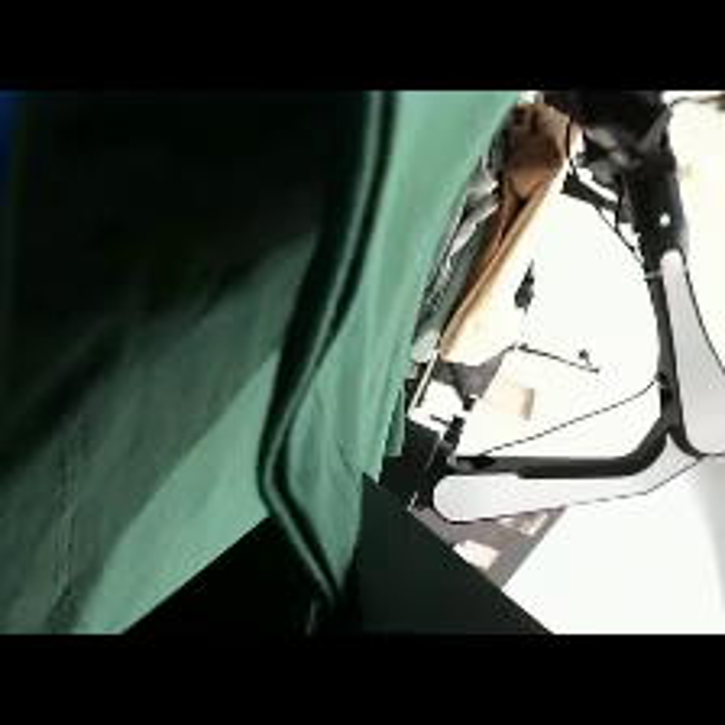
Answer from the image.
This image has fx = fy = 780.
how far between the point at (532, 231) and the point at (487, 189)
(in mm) 118 mm
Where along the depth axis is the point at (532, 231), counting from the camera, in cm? 92 cm
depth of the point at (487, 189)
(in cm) 83 cm
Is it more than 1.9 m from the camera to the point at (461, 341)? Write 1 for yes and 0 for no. 0
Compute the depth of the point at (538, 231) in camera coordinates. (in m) 0.94 m
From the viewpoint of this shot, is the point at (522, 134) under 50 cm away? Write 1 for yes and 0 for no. 0
